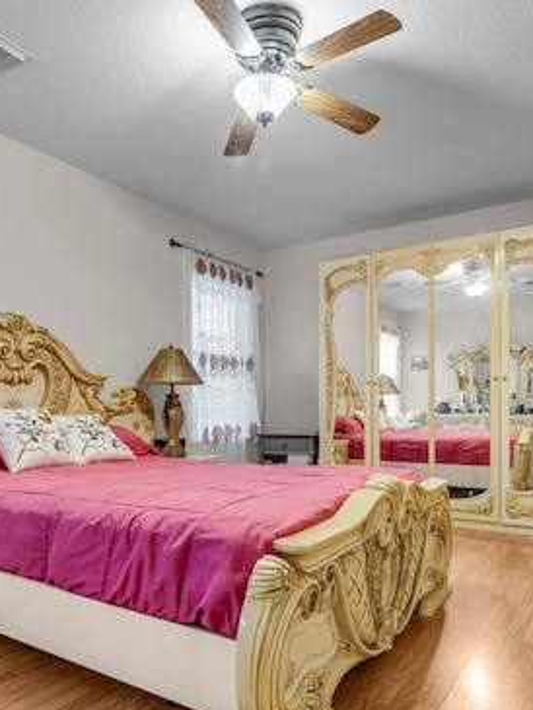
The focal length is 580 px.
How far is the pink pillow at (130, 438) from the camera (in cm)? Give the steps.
Opposite edges: (110, 423), (154, 455)
Physical size ≈ 35.1 cm
Apparent size = √((154 − 110)² + (455 − 423)²) = 54 px
Depth = focal length × physical size ÷ apparent size = 580 × 35.1 ÷ 54 = 377.0 cm
